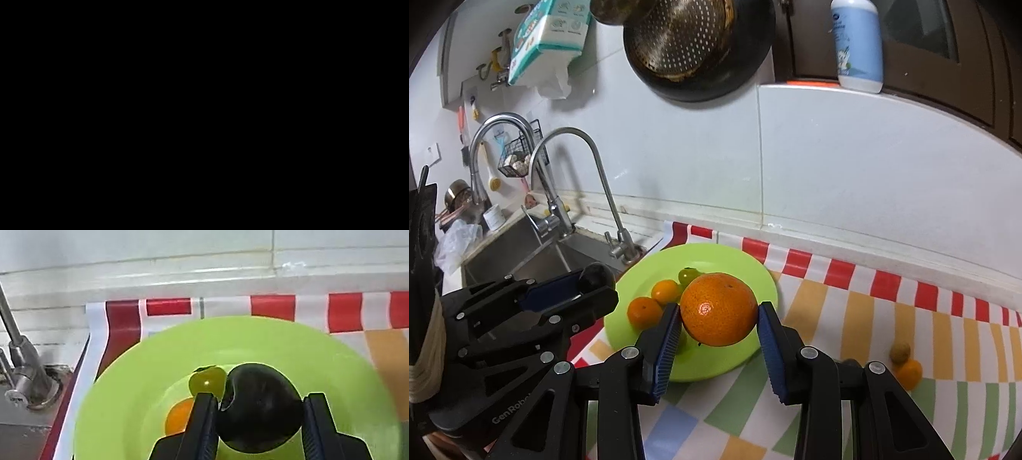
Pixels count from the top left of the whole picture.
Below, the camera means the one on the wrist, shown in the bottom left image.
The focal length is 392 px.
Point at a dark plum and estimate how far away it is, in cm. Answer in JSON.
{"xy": [263, 409], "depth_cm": 11.1}
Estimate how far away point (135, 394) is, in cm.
27.2
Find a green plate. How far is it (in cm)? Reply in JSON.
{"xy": [347, 382], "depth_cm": 27.9}
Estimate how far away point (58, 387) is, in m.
0.31
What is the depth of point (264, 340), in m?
0.32
